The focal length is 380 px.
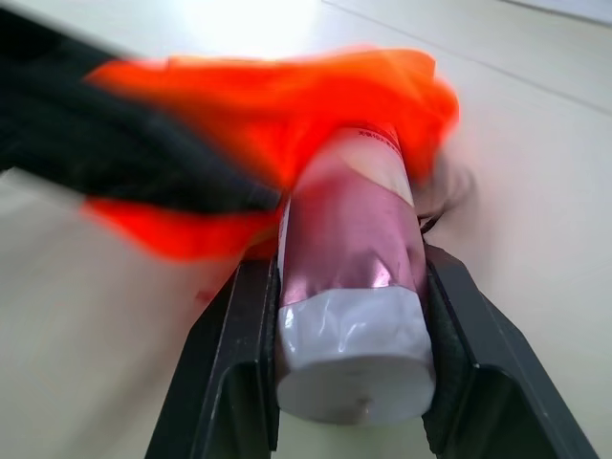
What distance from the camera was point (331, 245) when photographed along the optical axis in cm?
6.8

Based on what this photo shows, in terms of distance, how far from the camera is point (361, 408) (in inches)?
2.59

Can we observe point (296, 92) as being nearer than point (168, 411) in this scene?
No

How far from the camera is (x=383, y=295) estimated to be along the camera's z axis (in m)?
0.062

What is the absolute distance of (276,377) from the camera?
0.202ft

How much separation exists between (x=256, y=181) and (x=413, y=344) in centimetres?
4.5

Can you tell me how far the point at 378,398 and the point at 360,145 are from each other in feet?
0.197

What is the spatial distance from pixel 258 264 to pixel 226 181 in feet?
0.062

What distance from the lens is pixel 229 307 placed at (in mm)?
66

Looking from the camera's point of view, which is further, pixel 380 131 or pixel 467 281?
pixel 380 131

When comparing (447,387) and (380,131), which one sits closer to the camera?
(447,387)

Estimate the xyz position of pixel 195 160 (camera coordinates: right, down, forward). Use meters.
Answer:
(-0.022, -0.014, 0.078)

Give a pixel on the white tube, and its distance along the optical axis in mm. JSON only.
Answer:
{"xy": [353, 288], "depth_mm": 62}

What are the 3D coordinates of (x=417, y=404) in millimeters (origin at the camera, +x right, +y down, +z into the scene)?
(20, 30, 65)

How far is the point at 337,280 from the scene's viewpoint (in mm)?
64

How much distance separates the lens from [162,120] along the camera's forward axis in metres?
0.077

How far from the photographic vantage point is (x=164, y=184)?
0.080 metres
